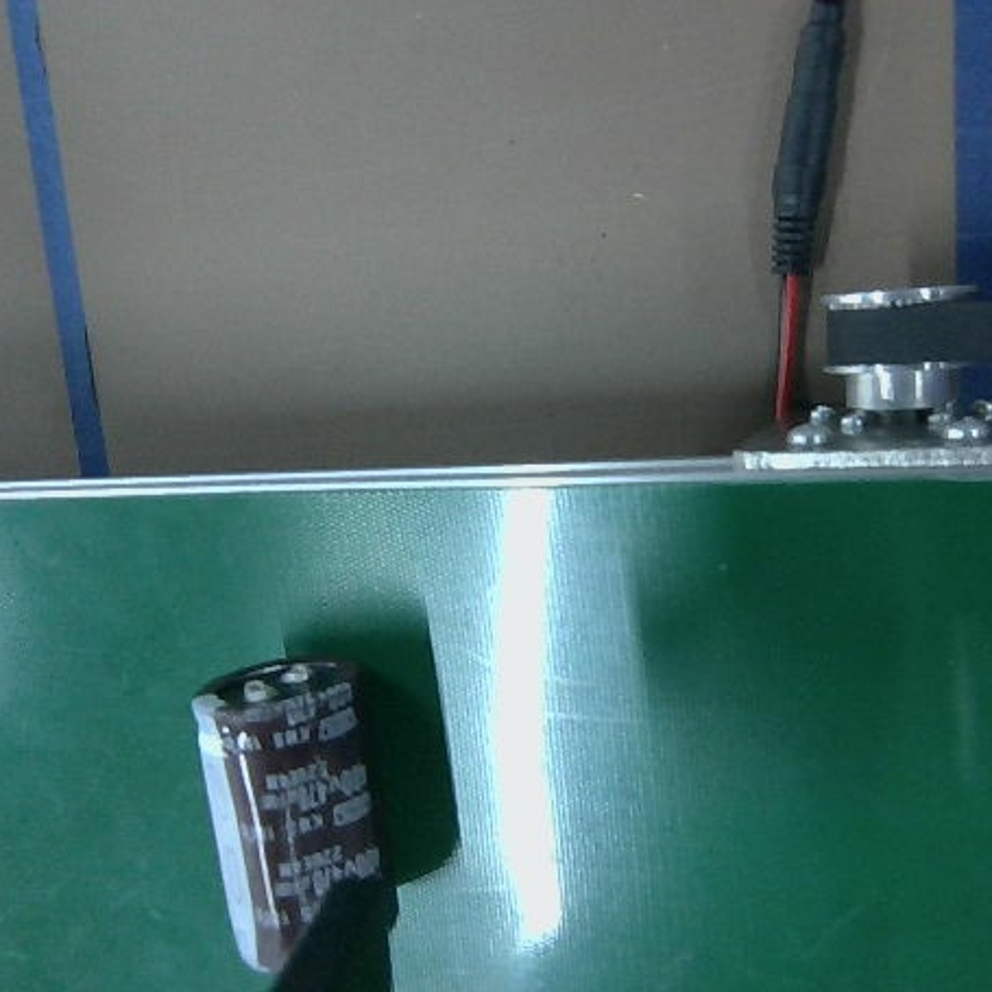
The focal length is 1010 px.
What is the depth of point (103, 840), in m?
0.23
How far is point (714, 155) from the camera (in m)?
0.22
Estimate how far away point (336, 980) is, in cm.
11.8
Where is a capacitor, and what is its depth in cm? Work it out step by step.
Position in the image: (282, 740)
Opposite edges: (215, 825), (370, 801)
Size in pixels = √((370 - 215)² + (825 - 801)²) = 157 px
Real size ≈ 2.8 cm
Distance = focal length × real size / size in pixels = 1010 × 2.8 / 157 = 18.0 cm
